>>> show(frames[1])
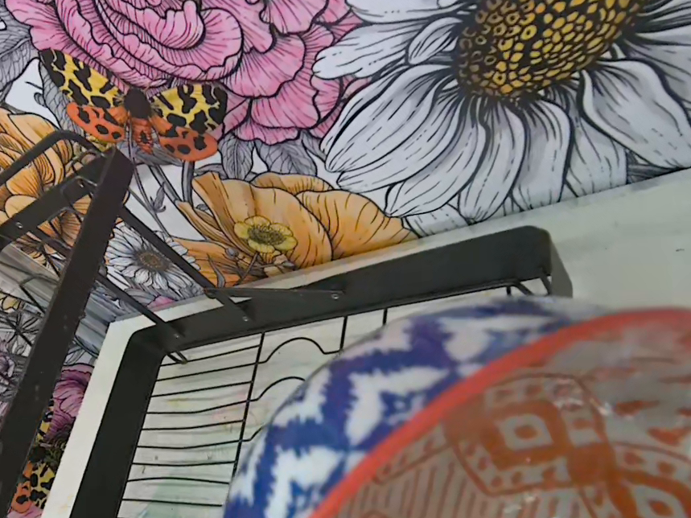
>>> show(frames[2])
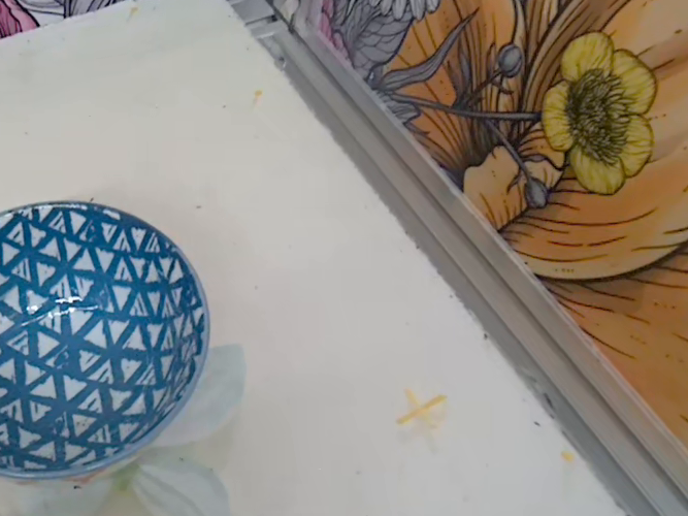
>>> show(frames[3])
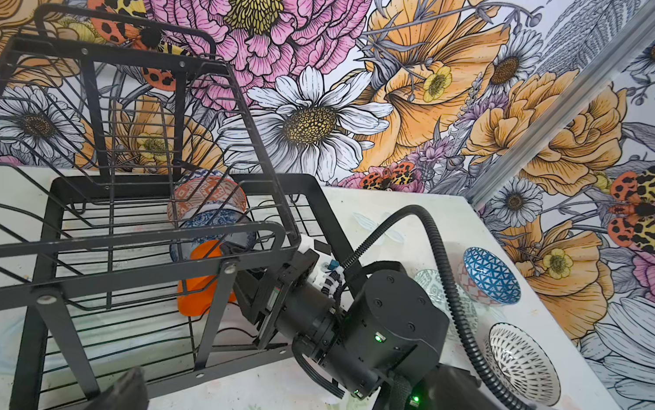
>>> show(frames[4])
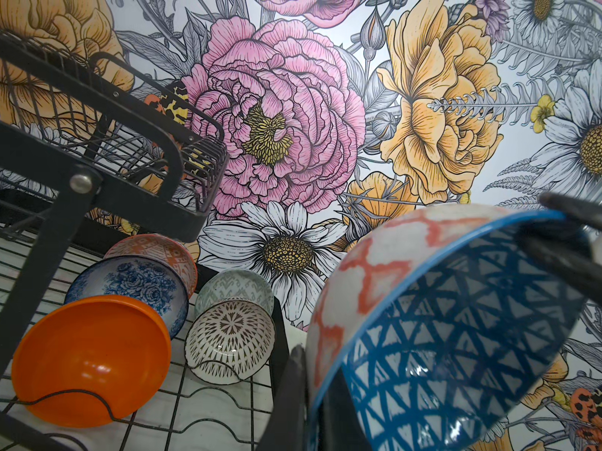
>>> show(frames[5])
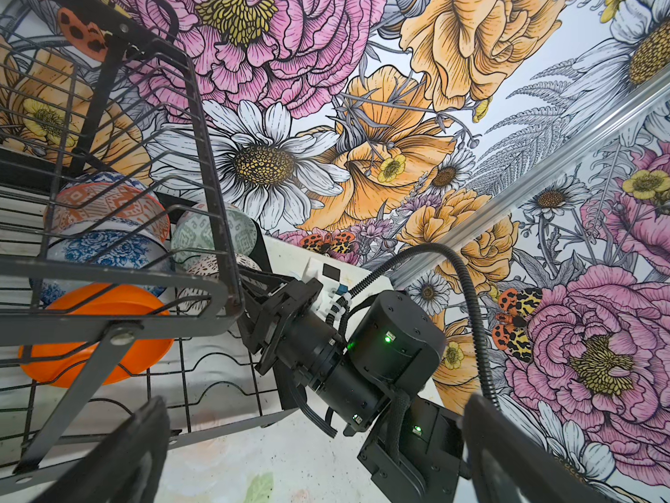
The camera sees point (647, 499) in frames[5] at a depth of 54.1 centimetres.
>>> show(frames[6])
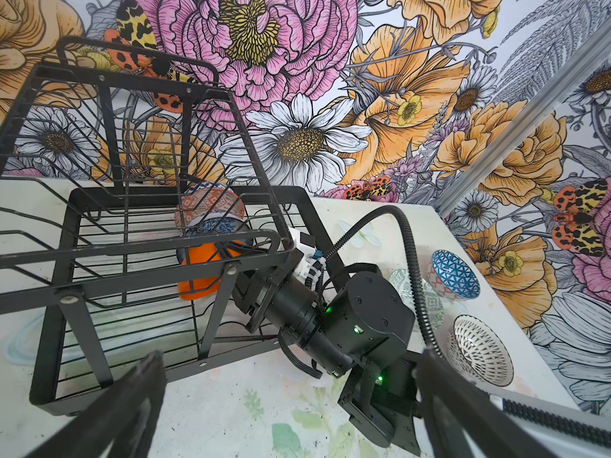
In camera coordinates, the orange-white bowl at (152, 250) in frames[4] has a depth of 32.5 centimetres.
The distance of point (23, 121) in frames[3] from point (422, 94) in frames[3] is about 68.6 centimetres.
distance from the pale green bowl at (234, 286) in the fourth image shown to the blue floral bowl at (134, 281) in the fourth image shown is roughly 12.7 centimetres
